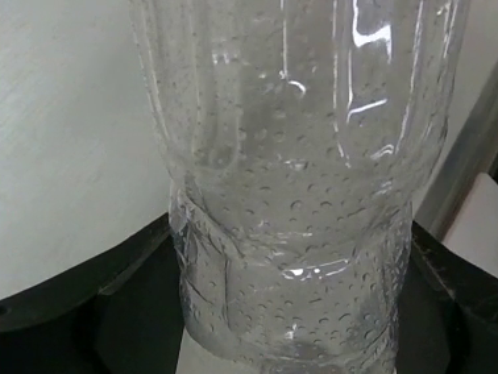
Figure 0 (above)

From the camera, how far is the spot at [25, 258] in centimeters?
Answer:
30.6 cm
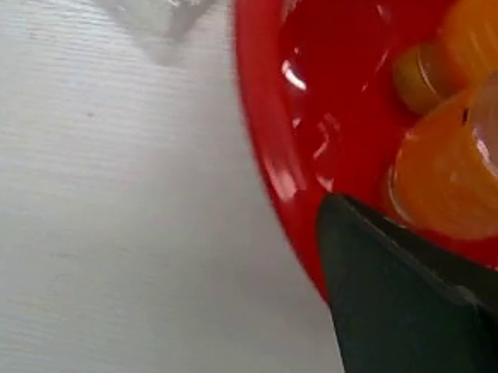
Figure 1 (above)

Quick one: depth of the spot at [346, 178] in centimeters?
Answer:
39.1 cm
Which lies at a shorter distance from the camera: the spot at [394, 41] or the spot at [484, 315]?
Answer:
The spot at [484, 315]
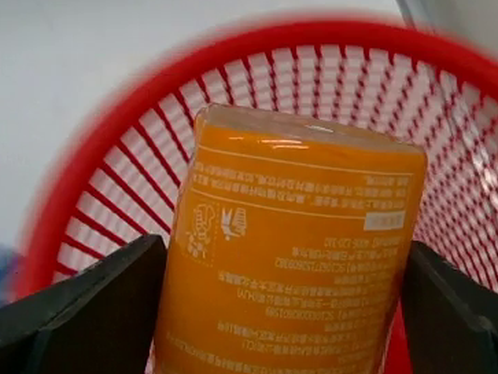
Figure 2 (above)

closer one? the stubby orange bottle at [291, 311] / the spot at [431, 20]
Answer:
The stubby orange bottle at [291, 311]
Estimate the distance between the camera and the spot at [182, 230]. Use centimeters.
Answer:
11.9 cm
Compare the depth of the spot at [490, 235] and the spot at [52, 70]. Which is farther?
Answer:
The spot at [52, 70]
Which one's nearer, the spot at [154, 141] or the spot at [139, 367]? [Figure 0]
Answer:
The spot at [139, 367]
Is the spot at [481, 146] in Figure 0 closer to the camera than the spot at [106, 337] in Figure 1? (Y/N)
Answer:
N
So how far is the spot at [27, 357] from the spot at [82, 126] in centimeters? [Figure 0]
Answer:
27.6 cm
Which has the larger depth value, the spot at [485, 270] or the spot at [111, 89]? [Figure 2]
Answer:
The spot at [111, 89]
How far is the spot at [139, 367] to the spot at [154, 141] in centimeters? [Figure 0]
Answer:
24.8 cm
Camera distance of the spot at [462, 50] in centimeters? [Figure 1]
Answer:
34.7 cm
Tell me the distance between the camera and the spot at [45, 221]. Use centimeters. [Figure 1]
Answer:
36.6 cm
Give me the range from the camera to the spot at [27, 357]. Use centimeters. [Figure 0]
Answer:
6.6 cm
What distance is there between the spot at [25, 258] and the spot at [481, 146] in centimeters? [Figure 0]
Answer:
37.4 cm
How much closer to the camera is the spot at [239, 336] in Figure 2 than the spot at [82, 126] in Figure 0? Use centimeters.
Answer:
21.6 cm
